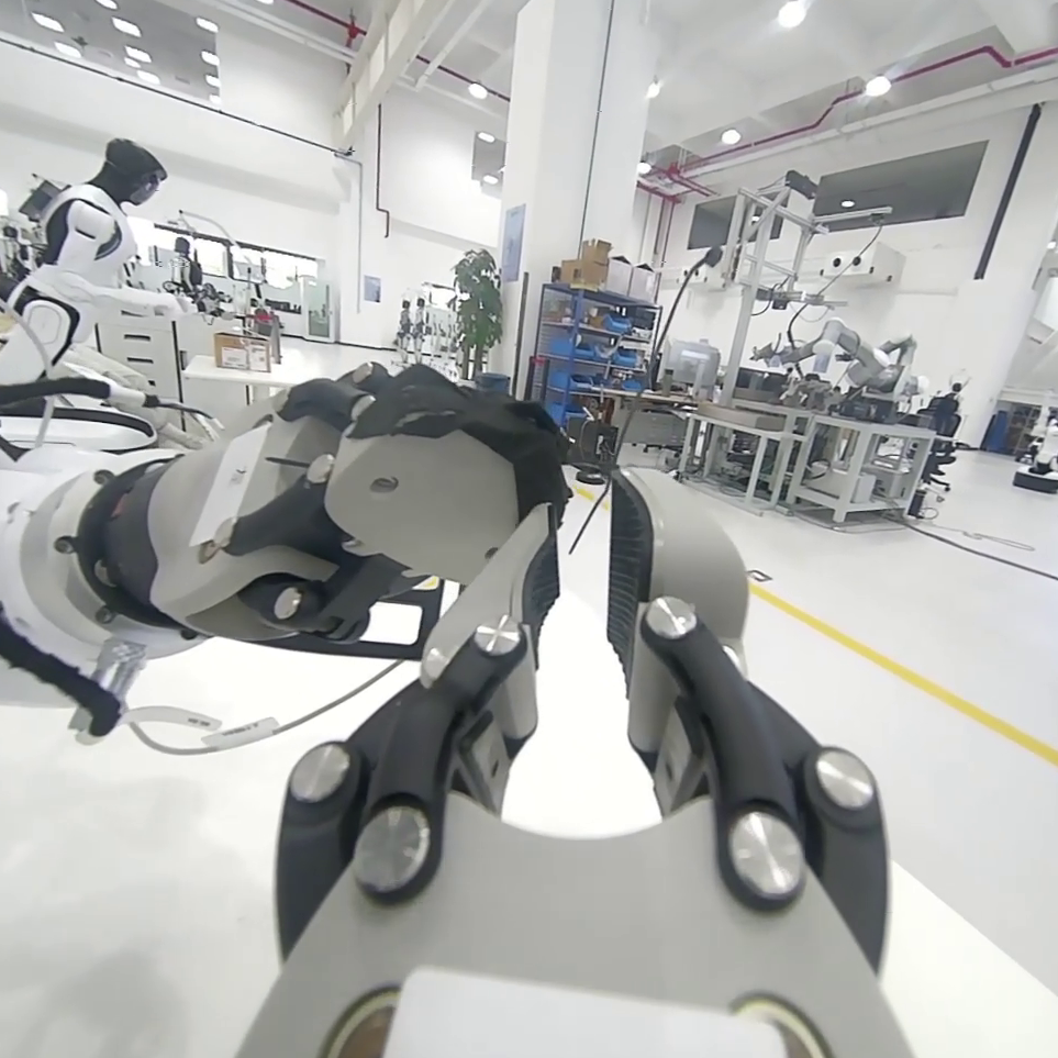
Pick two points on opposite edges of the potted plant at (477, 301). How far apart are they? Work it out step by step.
Physical size ≈ 127.1 cm
Edge pixels: (475, 250), (481, 370)
Apparent size = √((481 - 475)² + (370 - 250)²) = 120 px
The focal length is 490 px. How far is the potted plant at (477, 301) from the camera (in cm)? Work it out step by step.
Distance from the camera = focal length × physical size / apparent size = 490 × 127.1 / 120 = 519.0 cm
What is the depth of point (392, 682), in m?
0.472
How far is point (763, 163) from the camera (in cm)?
631.2
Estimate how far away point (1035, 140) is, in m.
4.850
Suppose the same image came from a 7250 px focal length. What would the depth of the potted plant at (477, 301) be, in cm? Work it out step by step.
Distance from the camera = focal length × physical size / apparent size = 7250 × 127.1 / 120 = 7679.0 cm
